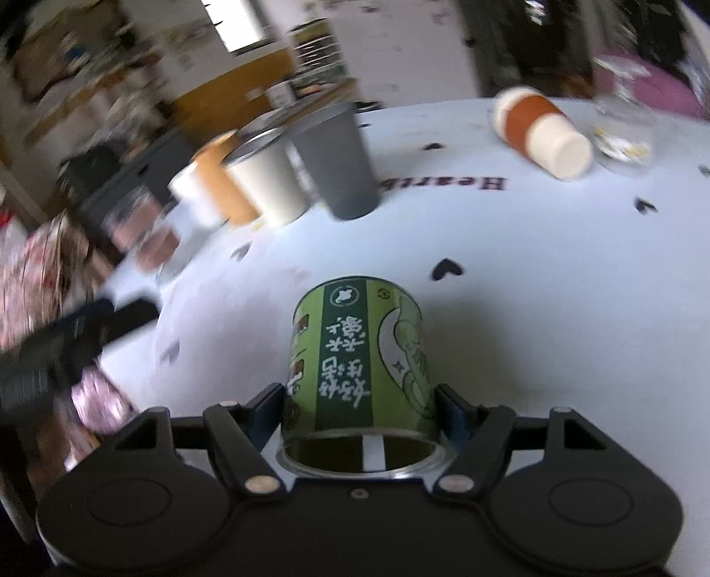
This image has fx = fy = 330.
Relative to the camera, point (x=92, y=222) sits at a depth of 44.3 inches.
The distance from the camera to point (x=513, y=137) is 11.3 inches.
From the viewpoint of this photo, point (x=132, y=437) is 2.6 inches away.
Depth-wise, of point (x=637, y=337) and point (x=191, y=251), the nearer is point (x=637, y=337).
